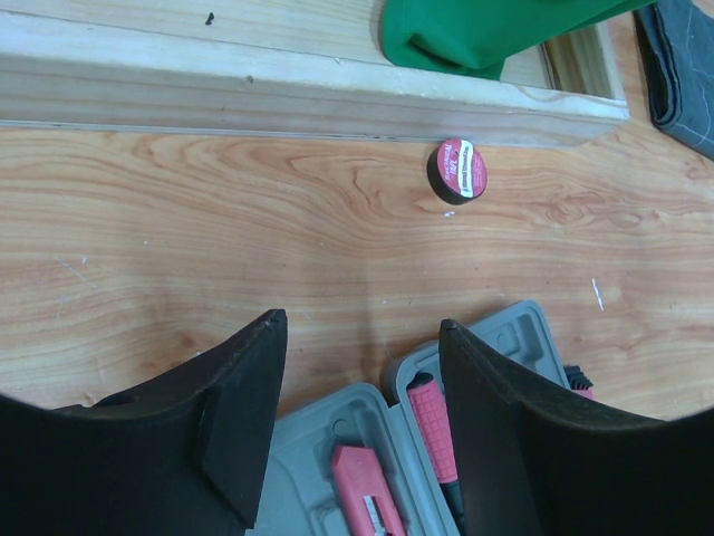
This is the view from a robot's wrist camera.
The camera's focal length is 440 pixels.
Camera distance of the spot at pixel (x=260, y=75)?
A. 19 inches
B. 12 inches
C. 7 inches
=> C.
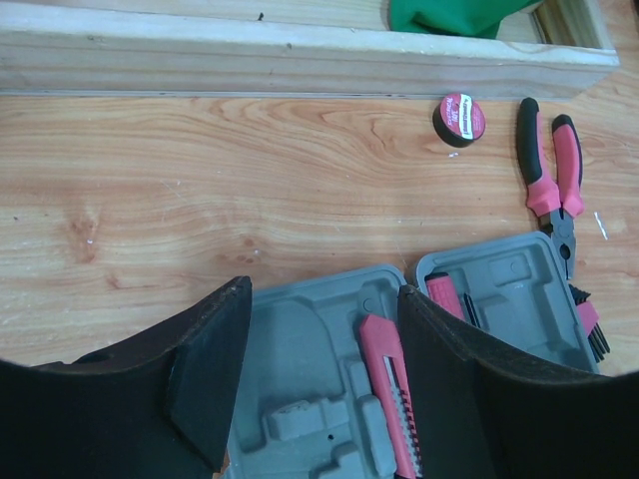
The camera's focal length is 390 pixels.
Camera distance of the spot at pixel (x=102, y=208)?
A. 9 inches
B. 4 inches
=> A.
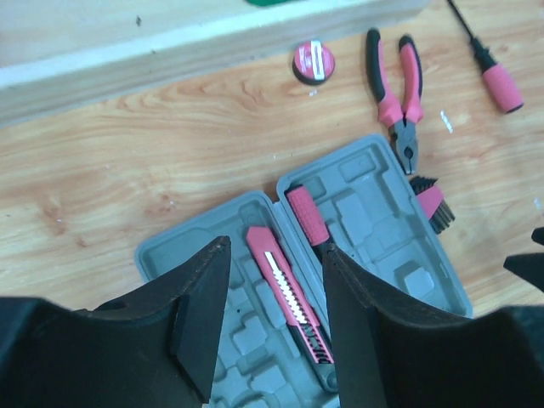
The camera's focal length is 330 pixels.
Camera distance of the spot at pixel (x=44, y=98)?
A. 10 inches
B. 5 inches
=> A.
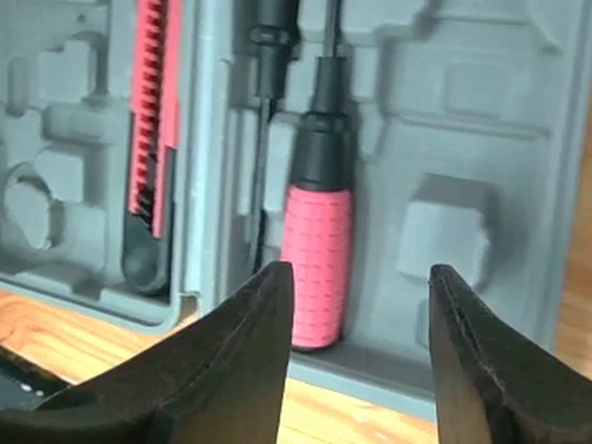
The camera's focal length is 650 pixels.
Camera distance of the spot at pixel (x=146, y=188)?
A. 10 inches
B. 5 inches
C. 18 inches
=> A.
